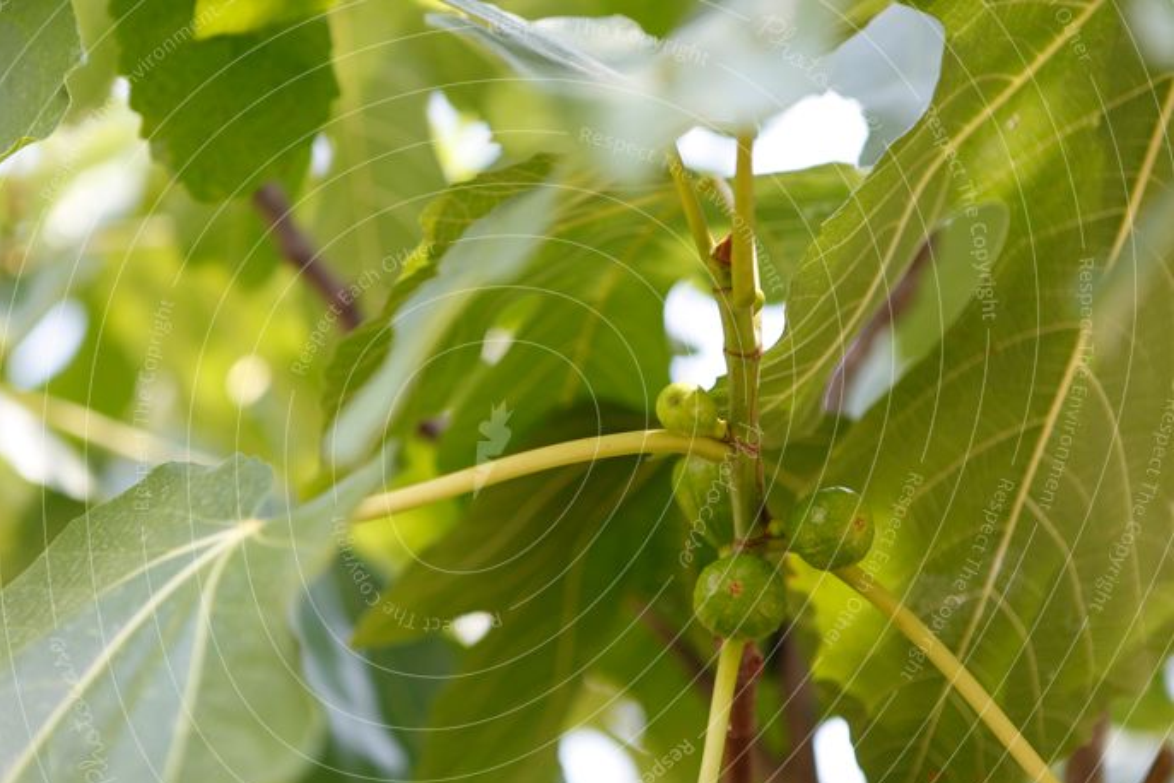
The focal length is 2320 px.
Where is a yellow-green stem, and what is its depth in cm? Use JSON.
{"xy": [742, 351], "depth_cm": 50.0}
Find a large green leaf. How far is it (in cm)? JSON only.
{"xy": [568, 303], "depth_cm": 60.7}
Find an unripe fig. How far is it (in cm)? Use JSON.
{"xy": [740, 597], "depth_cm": 50.0}
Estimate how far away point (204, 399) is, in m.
0.79
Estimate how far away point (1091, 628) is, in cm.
55.8
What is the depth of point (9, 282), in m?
0.79
